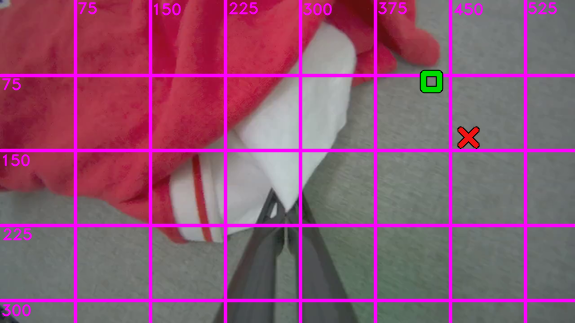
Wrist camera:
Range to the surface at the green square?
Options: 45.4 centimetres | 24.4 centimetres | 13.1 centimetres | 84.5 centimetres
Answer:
13.1 centimetres
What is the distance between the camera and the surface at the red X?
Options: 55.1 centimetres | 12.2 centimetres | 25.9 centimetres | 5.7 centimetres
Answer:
12.2 centimetres
